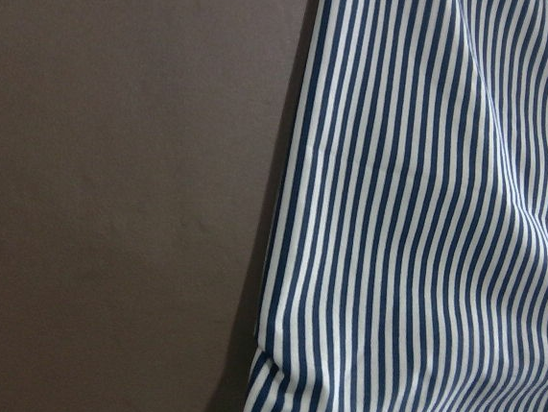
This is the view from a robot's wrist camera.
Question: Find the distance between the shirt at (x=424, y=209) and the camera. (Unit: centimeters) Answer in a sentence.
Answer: The shirt at (x=424, y=209) appears at a camera distance of 20.1 centimeters.

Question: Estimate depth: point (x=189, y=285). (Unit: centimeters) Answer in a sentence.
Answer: The camera sees point (x=189, y=285) at a depth of 16.6 centimeters.

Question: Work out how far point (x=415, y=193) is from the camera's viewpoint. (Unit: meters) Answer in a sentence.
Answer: The distance between the lens and point (x=415, y=193) is 0.199 meters.

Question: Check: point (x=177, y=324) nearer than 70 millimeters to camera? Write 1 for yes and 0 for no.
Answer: 0

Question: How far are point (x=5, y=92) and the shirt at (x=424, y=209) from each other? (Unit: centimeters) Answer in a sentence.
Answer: Point (x=5, y=92) and the shirt at (x=424, y=209) sit about 17.0 centimeters from each other.

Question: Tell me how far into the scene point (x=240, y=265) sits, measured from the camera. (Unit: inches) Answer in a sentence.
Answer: The z-distance from the camera to point (x=240, y=265) is 6.8 inches.

